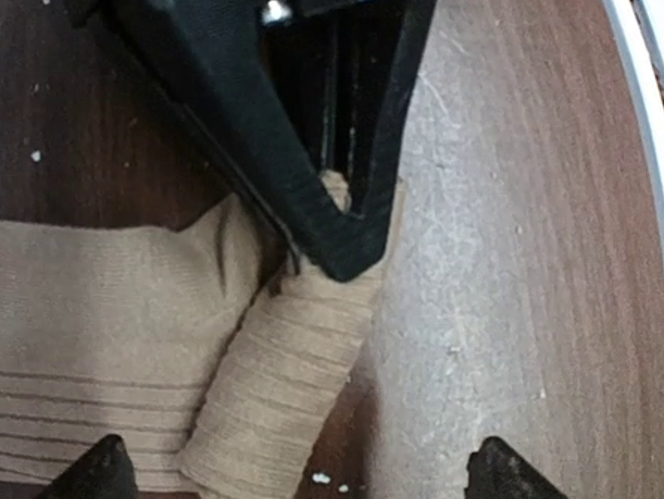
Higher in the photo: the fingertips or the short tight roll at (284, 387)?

The short tight roll at (284, 387).

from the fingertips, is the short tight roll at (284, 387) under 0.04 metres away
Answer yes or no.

Yes.

